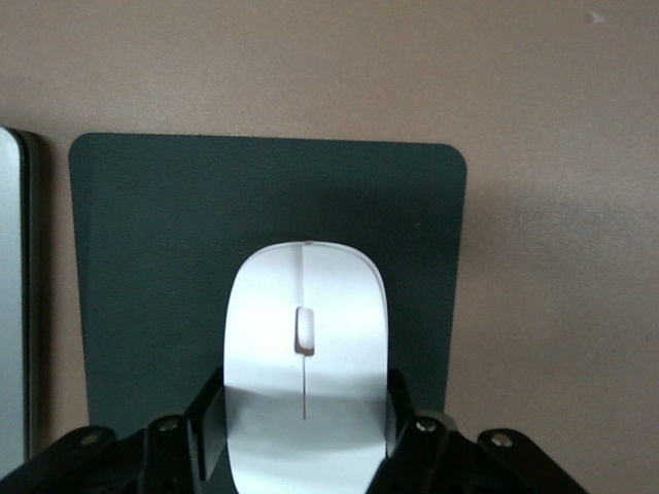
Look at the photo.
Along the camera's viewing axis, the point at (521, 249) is 16.6 centimeters out.
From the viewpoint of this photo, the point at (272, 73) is 15.7 centimeters away.
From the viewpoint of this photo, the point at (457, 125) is 15.9 centimeters away.
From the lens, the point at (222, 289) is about 17.1 centimeters away.
